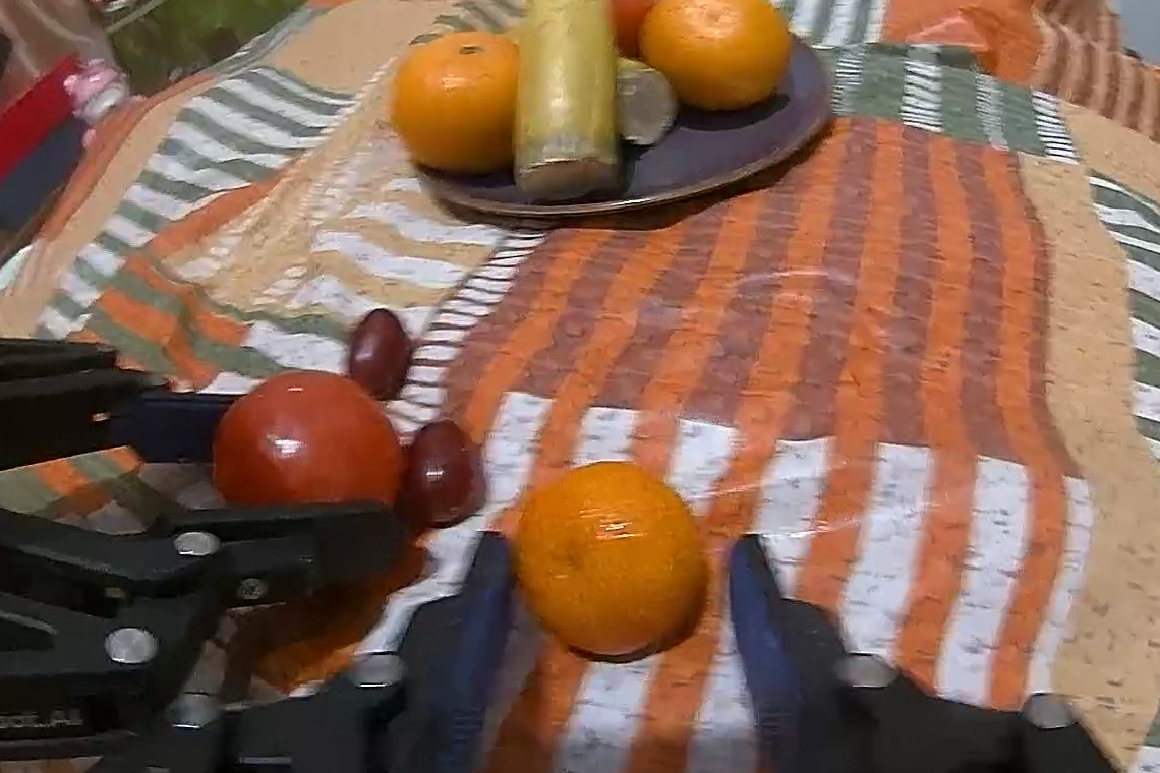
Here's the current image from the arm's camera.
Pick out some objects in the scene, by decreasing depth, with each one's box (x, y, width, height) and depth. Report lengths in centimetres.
1. dark round plate: [418, 41, 413, 180]; 23.3 cm
2. orange fruit: [391, 33, 128, 141]; 21.6 cm
3. dark red date: [347, 307, 66, 95]; 17.5 cm
4. dark red date: [397, 420, 88, 109]; 14.4 cm
5. orange fruit: [514, 462, 193, 197]; 10.8 cm

